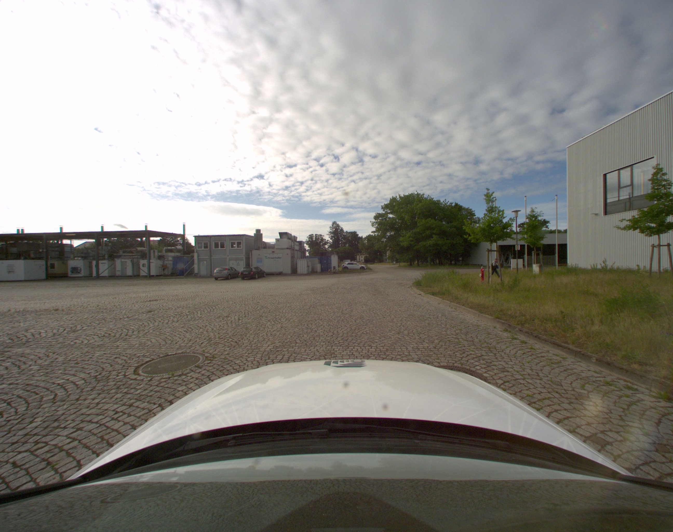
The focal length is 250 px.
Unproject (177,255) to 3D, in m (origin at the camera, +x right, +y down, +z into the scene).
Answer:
(-28.93, -1.56, 44.40)

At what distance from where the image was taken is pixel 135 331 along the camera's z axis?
577 centimetres

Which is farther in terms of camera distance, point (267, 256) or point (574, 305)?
point (267, 256)

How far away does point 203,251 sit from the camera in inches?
1418

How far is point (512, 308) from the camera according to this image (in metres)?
7.07

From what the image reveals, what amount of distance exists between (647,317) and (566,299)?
6.84 feet

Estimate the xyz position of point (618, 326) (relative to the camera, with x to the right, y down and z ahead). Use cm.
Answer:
(548, 120, 498)

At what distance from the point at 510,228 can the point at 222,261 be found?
113 ft

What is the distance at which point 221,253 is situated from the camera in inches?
1410

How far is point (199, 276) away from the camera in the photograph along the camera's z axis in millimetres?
35841

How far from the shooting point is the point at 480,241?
14370mm

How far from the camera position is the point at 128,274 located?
3923 centimetres

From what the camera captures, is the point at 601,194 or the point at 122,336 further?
the point at 601,194

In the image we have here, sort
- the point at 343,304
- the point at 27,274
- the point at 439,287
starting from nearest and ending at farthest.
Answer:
1. the point at 343,304
2. the point at 439,287
3. the point at 27,274

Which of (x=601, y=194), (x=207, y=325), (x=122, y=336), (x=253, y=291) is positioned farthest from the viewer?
(x=601, y=194)

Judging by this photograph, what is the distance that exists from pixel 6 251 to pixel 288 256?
49140 mm

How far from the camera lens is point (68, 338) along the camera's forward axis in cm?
532

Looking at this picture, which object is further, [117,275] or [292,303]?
[117,275]

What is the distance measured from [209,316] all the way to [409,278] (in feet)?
65.4

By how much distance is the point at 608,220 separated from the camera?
82.2 feet

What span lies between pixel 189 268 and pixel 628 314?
45.2m

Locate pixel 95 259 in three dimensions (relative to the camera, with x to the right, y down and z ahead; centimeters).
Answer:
(-4063, -85, 4157)

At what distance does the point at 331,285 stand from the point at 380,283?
4138mm
